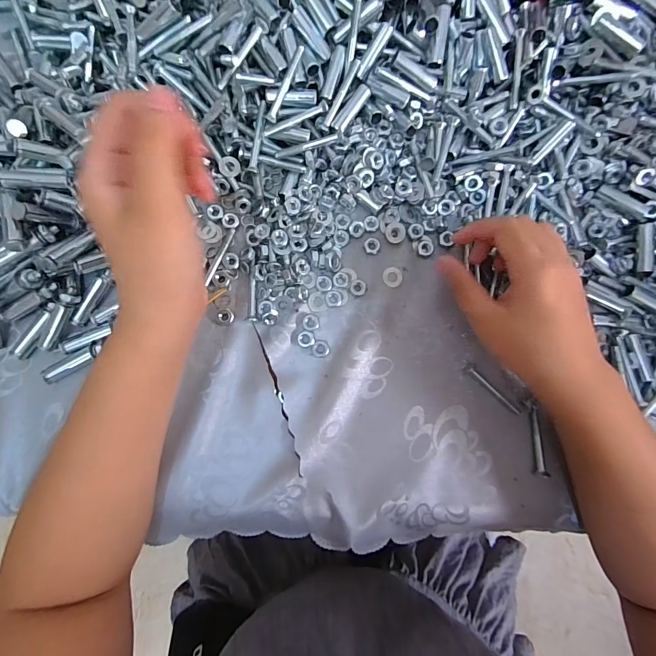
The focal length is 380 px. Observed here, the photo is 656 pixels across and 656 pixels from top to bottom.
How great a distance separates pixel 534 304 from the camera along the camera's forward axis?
240mm

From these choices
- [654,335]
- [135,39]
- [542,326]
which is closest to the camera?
[542,326]

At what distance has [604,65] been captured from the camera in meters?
0.30

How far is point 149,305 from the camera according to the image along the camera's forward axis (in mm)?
190

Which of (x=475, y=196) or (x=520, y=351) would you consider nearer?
(x=520, y=351)

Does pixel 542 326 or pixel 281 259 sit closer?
pixel 542 326

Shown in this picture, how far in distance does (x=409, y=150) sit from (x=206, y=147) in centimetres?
16.4

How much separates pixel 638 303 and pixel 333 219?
256mm

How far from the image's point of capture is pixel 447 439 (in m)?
0.30

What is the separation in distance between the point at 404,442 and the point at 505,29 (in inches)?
13.35

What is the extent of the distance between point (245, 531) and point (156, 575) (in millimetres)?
909

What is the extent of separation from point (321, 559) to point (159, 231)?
399 millimetres

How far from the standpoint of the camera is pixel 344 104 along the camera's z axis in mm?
297

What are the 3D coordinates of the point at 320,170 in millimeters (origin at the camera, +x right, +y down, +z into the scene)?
(-6, -130, 312)

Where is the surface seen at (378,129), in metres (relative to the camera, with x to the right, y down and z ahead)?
(0.041, -0.162, 0.310)

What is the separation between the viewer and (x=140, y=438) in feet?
0.77

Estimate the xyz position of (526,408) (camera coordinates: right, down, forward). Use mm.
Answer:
(159, 65, 305)

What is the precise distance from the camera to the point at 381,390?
30.4cm

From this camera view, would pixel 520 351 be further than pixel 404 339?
No

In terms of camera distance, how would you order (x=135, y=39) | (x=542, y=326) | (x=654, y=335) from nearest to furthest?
(x=542, y=326) < (x=135, y=39) < (x=654, y=335)

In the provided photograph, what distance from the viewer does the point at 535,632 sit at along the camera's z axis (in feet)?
3.40

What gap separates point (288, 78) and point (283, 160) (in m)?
0.06

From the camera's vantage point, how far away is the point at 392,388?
0.999 feet
